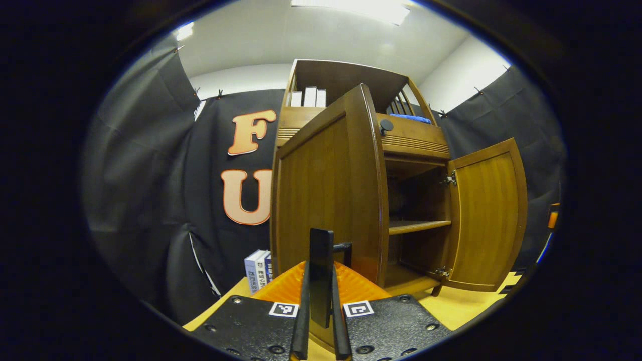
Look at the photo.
1. How much distance separates the camera from the spot at pixel (390,95)?
Options: 77.5 cm | 162.4 cm
77.5 cm
2. Need to know the nearer one: the spot at pixel (389,109) or the spot at pixel (416,219).
Options: the spot at pixel (416,219) | the spot at pixel (389,109)
the spot at pixel (416,219)
3. How much distance separates the camera from the spot at pixel (244,269)?
Options: 29.4 cm | 47.8 cm | 77.8 cm
77.8 cm
4. the depth at the spot at pixel (272,127)?
Options: 25.7 cm | 86.6 cm | 47.1 cm | 159.1 cm
86.6 cm
5. Let me know the depth of the spot at pixel (237,234).
Options: 54.1 cm | 79.5 cm
79.5 cm
6. Guess how far the spot at pixel (235,175) is from the lens.
Options: 81.5 cm | 176.8 cm | 17.3 cm | 37.5 cm
81.5 cm
